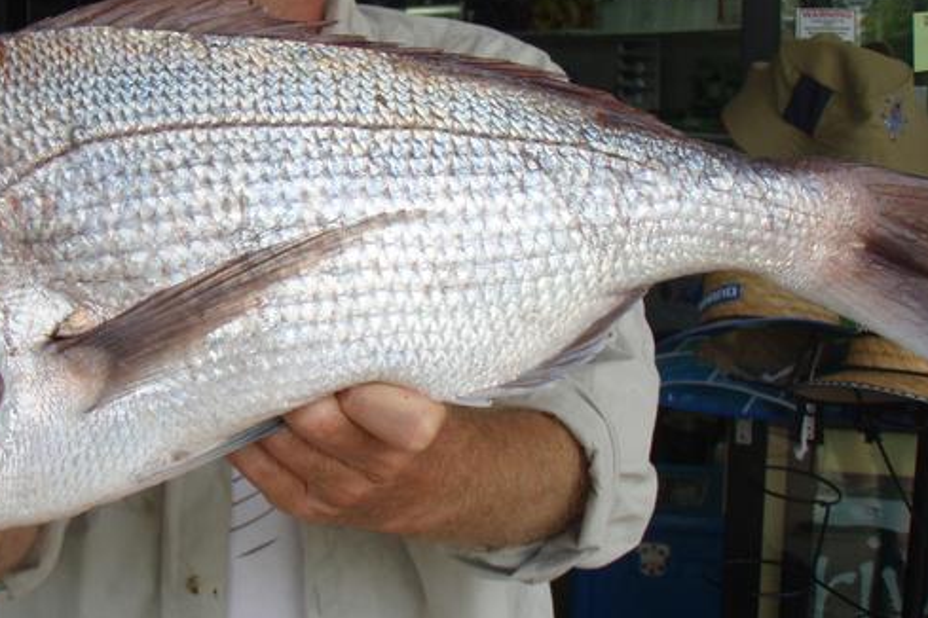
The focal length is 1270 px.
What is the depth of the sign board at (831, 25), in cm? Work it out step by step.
Endpoints: (794, 22), (860, 26)
Real size ~ 19.1 cm
Apparent size = sqrt((860 - 794)**2 + (26 - 22)**2) = 66 px
Distance = focal length * real size / apparent size = 1270 * 19.1 / 66 = 367.5 cm
